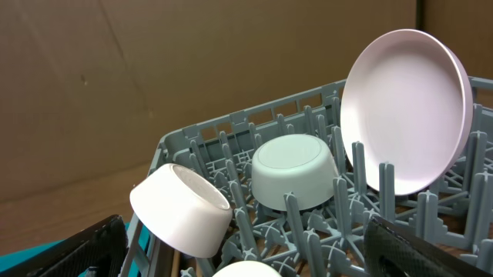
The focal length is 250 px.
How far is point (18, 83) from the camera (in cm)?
52.3
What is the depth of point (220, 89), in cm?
57.7
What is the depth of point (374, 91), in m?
0.335
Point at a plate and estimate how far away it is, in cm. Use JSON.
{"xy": [406, 107], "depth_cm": 28.9}
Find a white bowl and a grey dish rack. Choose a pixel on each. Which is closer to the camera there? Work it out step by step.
White bowl: pixel (293, 164), depth ≈ 28.5 cm
Grey dish rack: pixel (316, 243), depth ≈ 20.3 cm
Depths: 20.3 < 28.5
Answer: grey dish rack
